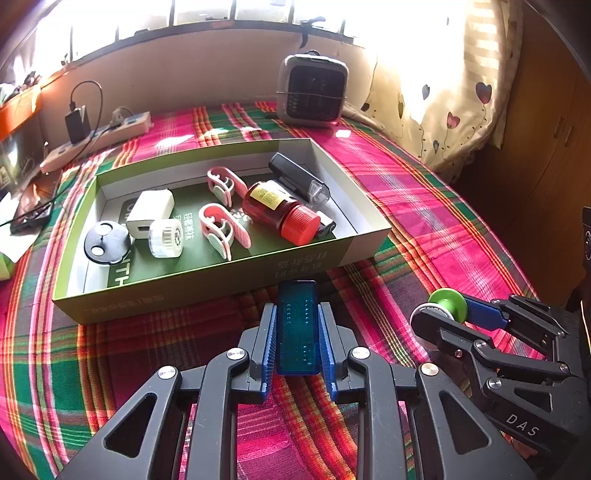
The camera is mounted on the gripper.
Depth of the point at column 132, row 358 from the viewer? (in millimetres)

102 mm

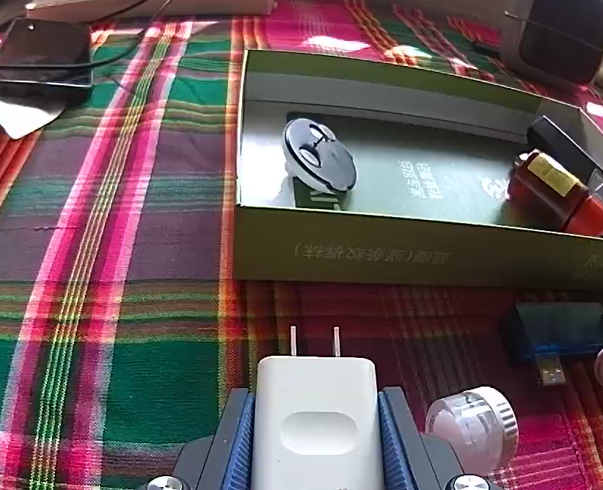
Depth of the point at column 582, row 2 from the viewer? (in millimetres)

337 mm

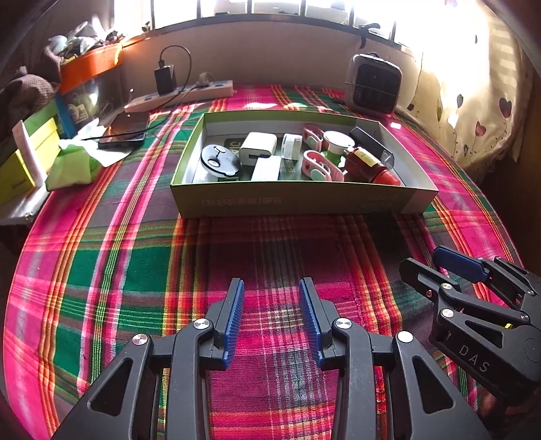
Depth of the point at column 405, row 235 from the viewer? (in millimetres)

161 mm

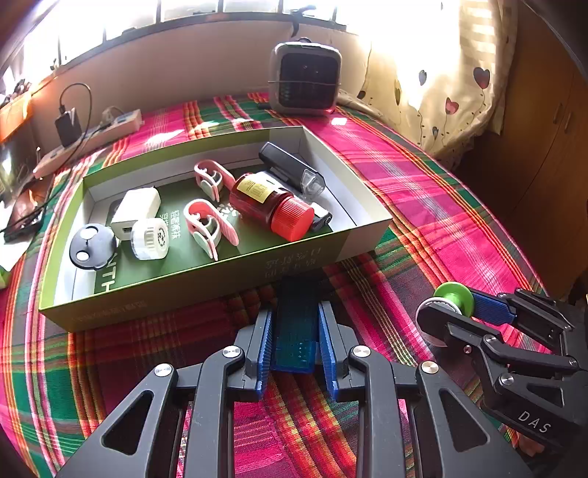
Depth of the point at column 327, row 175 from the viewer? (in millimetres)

200 mm

